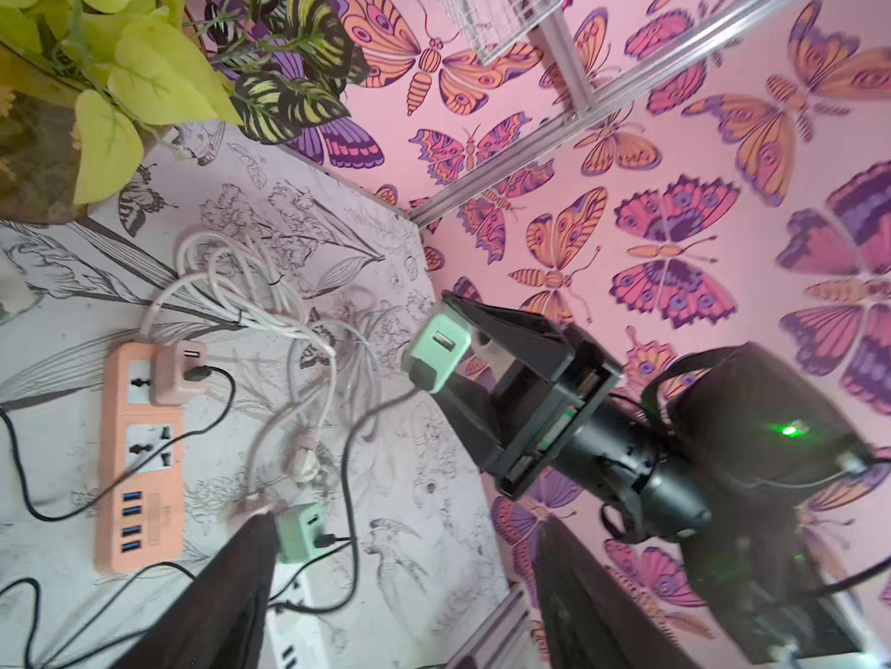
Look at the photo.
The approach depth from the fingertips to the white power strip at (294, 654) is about 12.8 centimetres.
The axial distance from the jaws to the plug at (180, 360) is 20.0 centimetres.
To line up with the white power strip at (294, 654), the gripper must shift left.
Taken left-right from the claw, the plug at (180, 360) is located 17.7 centimetres to the left.
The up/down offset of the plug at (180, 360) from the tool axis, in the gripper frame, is 8.4 centimetres down.
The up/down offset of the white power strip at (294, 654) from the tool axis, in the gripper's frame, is 33.0 centimetres down.
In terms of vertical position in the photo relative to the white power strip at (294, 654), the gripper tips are further up.
